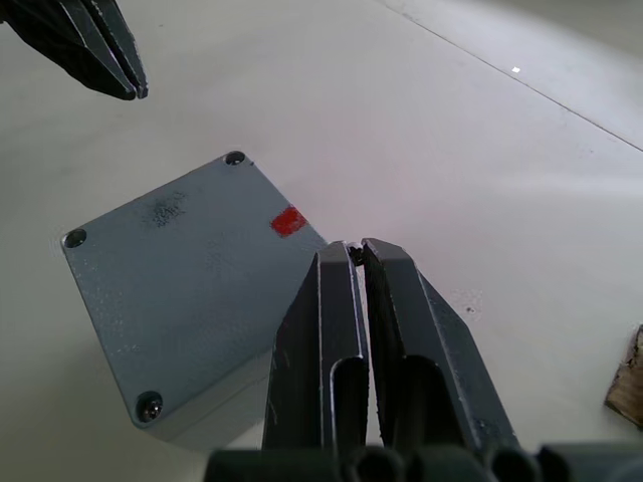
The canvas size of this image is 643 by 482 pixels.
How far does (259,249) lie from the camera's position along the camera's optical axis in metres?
0.123

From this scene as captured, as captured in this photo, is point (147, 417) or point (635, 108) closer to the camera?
point (147, 417)

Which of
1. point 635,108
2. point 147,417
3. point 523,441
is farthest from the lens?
point 635,108

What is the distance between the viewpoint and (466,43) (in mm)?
295

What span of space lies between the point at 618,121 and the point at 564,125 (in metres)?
0.033

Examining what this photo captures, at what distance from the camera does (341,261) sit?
0.084 m

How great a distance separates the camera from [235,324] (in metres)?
0.108

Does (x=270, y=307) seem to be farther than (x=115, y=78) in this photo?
No

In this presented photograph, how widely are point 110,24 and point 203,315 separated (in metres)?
0.128

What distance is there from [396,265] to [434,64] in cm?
24.5

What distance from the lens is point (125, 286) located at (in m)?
0.118

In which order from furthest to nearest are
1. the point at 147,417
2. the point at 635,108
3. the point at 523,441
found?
1. the point at 635,108
2. the point at 523,441
3. the point at 147,417

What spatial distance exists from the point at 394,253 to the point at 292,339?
0.032m

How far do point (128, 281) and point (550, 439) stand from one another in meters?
0.149

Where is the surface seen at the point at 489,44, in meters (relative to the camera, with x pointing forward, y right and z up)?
(0.292, 0.127, 0.145)

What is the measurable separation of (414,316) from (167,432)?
8.0 cm

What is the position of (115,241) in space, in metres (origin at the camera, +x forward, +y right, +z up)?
(0.128, -0.068, -0.001)

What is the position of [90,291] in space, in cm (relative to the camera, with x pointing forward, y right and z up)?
(11.7, -6.9, -1.6)

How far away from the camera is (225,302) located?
11.2 cm

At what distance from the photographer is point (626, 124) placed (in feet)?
0.752

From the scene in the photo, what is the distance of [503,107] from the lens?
243 millimetres

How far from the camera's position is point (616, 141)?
0.220 meters

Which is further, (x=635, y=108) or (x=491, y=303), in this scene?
(x=635, y=108)
